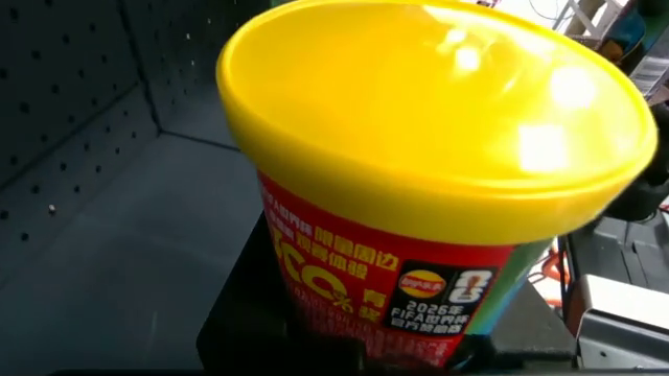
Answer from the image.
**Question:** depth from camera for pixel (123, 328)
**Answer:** 206 mm.

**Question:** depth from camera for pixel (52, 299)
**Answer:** 215 mm.

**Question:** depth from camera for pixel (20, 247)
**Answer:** 232 mm.

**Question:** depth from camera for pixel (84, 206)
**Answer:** 277 mm.

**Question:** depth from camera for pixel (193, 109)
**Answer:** 377 mm.

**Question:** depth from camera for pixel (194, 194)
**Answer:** 288 mm.

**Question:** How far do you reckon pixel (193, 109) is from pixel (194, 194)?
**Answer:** 135 mm.

